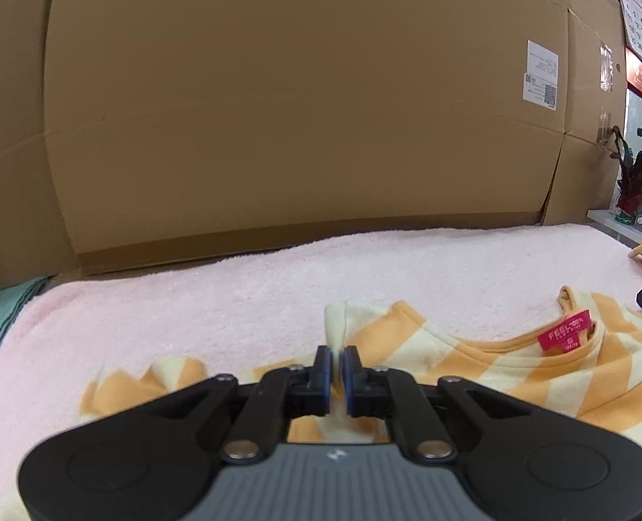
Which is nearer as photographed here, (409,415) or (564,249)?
(409,415)

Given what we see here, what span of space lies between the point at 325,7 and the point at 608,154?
0.60m

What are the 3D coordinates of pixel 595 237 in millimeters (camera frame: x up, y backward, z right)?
(41, -382, 427)

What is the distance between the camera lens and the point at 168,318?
23.3 cm

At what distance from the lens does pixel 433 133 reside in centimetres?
33.6

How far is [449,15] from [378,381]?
1.227 feet

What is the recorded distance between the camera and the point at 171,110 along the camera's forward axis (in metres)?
0.26

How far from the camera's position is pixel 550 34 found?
0.29 m

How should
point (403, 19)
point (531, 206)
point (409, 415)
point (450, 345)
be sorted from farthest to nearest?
point (531, 206)
point (403, 19)
point (450, 345)
point (409, 415)

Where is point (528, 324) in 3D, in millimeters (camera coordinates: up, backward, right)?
(-49, -214, 159)

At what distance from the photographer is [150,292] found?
0.27 m

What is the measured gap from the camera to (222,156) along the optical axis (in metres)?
0.30

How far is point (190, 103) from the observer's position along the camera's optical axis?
265 millimetres

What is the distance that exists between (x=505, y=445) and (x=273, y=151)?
0.31m

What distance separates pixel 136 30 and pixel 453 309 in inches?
14.78

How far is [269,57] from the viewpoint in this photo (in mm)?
262

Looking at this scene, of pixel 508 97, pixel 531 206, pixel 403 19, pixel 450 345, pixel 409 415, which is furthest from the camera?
pixel 531 206

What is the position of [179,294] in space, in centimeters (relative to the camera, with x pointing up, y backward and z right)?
(-2.8, -26.3, -12.1)

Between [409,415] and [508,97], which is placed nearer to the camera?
[409,415]

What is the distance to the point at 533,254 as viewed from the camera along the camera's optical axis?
12.79 inches

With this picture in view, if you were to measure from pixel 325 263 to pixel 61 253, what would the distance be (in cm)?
31.7

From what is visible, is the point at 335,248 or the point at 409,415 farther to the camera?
the point at 335,248

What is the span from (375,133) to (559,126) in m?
0.31
